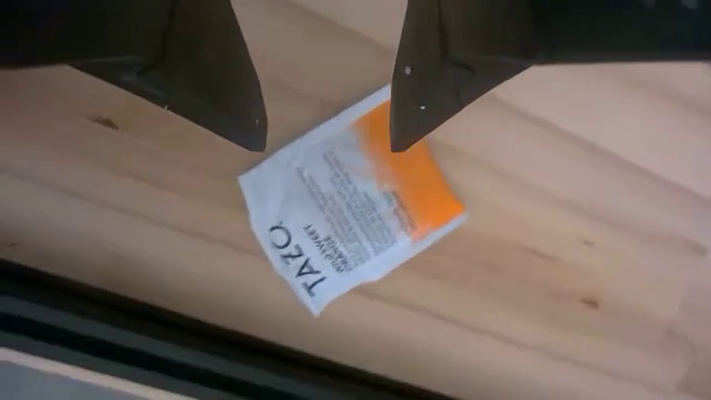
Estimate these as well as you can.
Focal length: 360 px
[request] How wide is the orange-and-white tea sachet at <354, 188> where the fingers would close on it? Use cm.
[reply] about 7.9 centimeters
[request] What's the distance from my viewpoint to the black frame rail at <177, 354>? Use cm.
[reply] about 13.5 centimeters
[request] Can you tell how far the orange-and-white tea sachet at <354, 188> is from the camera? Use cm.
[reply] about 14.8 centimeters
